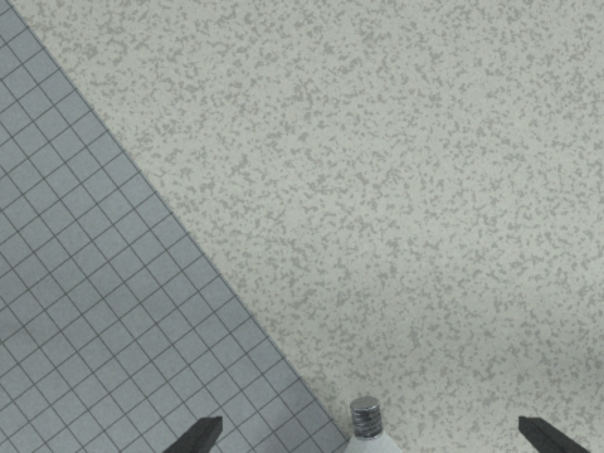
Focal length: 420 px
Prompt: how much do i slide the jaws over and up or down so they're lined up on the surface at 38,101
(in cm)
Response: Aiming the tool tip at the surface at 38,101 without moving forward requires 15.9 cm left and 13.1 cm up.

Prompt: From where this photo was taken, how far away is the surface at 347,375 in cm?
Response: The surface at 347,375 is at a depth of 20.8 cm.

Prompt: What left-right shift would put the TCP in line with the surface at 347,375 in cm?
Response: Measured sideways from the fingers, the position of the surface at 347,375 is 0.7 cm left.

